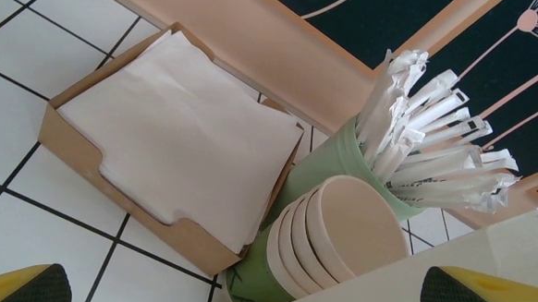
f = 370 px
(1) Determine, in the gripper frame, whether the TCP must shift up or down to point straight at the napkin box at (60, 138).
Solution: down
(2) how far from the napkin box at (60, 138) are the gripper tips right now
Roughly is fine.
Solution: 0.27m
